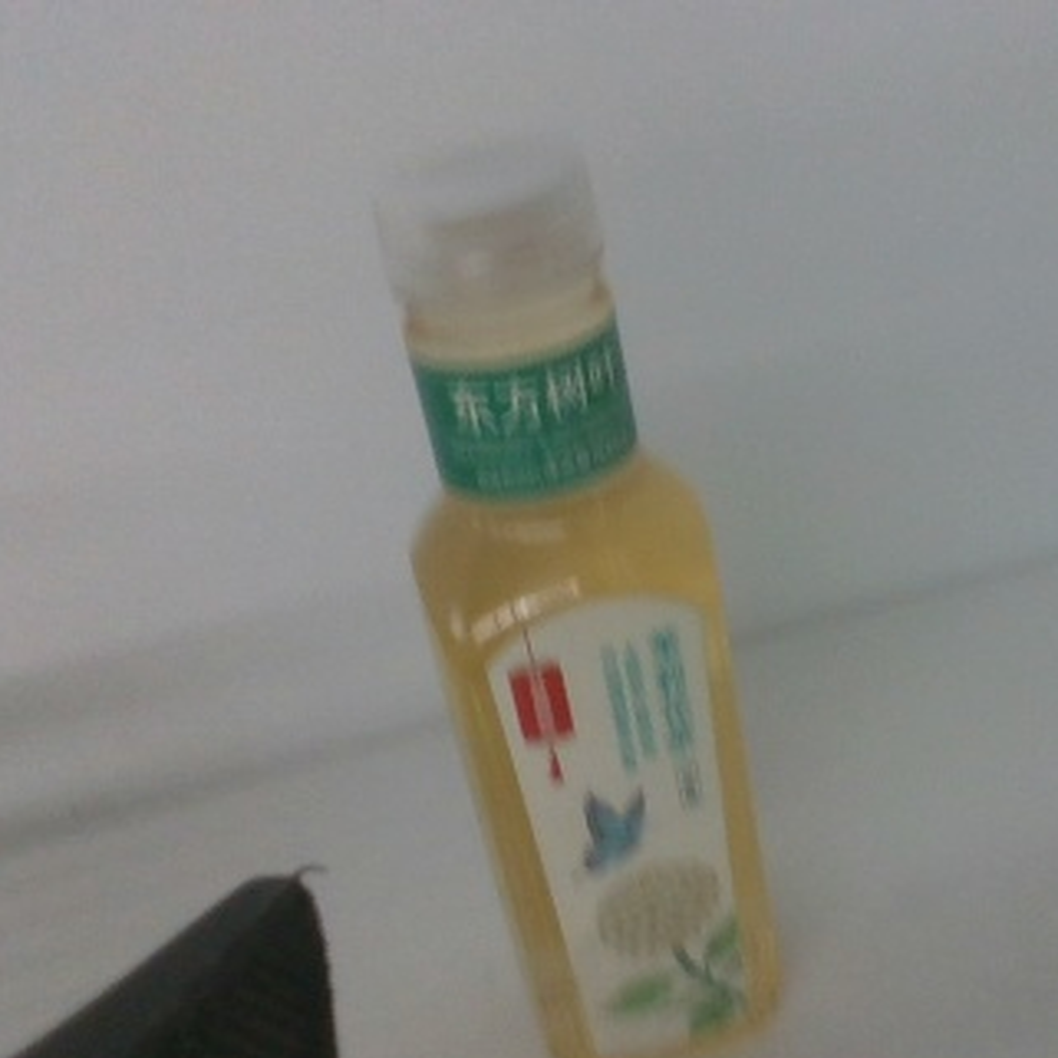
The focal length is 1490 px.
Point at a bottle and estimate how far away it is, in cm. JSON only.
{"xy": [585, 627], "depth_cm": 29.6}
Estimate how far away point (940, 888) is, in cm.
40.4
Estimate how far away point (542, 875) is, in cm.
32.6
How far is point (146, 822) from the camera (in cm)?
47.6
